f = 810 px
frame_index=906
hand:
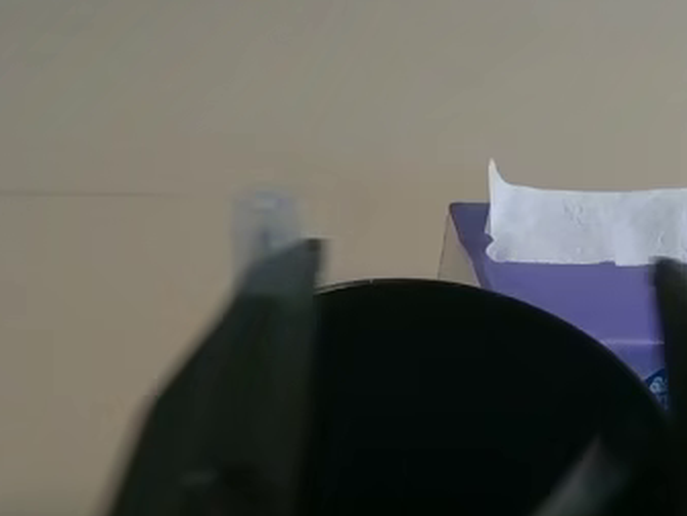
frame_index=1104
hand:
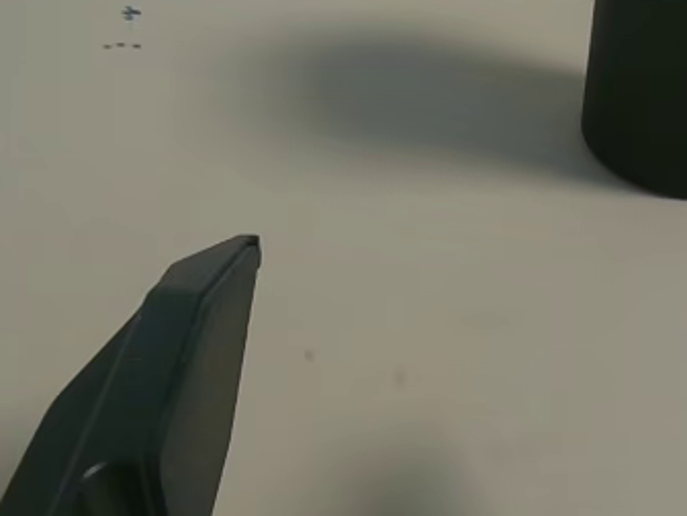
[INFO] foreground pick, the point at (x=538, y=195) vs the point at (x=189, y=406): point at (x=189, y=406)
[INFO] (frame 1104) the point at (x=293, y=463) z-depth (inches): 6.9
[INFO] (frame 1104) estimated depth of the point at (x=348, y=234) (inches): 8.9
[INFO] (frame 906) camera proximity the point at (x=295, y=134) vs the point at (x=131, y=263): point at (x=131, y=263)
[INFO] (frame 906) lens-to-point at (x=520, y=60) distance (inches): 23.1
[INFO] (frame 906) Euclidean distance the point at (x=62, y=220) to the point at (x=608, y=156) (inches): 11.8
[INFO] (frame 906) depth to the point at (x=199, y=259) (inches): 13.9
